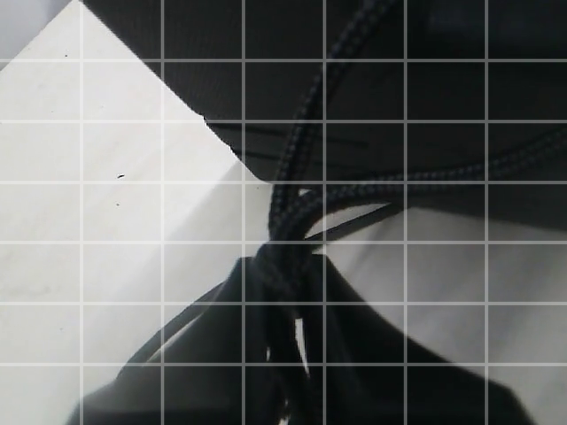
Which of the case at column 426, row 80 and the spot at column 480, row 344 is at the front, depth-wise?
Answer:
The case at column 426, row 80 sits closer.
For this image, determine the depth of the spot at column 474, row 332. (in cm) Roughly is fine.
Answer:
Its depth is about 24 cm.
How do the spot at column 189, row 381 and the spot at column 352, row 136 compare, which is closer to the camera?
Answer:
the spot at column 189, row 381
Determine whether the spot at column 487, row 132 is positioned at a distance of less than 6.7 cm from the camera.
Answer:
nope
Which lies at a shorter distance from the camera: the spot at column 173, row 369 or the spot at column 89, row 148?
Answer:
the spot at column 173, row 369
